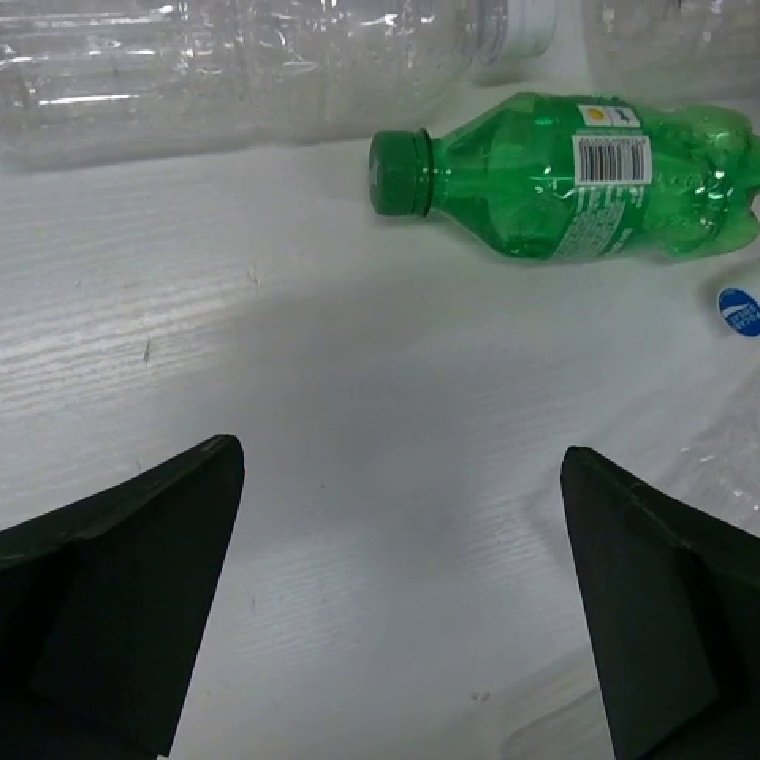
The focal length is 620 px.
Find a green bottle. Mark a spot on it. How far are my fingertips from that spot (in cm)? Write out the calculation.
Where the fingertips would meet: at (398, 455), depth: about 14.9 cm
Green bottle: at (548, 178), depth: about 21.7 cm
Ahead = object depth - fingertip depth = 21.7 - 14.9 = 6.8 cm
Right of the fingertips: about 4.9 cm
Down from the fingertips: about -8.9 cm
Distance = sqrt(ahead^2 + right^2 + down^2) = sqrt(6.8^2 + 4.9^2 + (-8.9)^2) = 12.2 cm
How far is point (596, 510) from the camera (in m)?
0.12
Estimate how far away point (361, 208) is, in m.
0.26
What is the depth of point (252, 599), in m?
0.26
